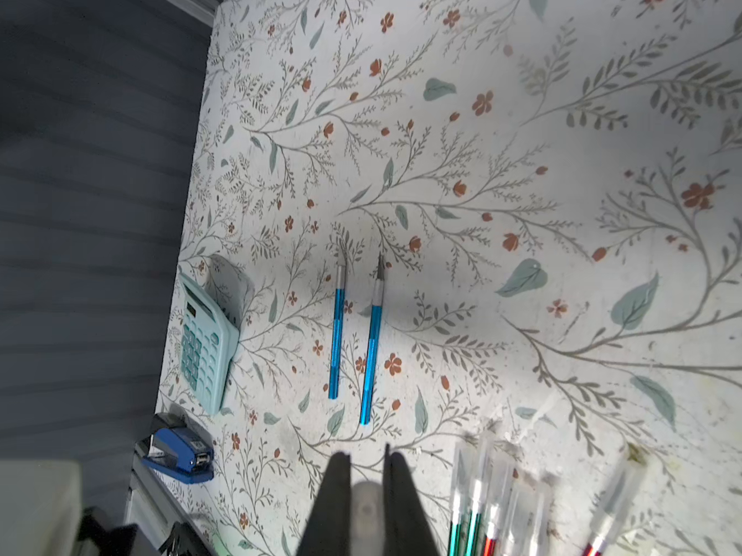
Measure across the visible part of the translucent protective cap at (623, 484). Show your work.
Physical size ~ 5.5 cm
Edges: (595, 548), (640, 448)
Size in pixels = sqrt((640 - 595)**2 + (548 - 448)**2) = 110 px
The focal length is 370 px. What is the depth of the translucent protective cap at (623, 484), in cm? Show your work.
Depth = focal length * physical size / size in pixels = 370 * 5.5 / 110 = 18.5 cm
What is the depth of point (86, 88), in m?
0.540
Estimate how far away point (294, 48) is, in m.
0.451
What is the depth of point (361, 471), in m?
0.312
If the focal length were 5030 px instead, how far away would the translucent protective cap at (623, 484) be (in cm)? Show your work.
Depth = focal length * physical size / size in pixels = 5030 * 5.5 / 110 = 251.5 cm
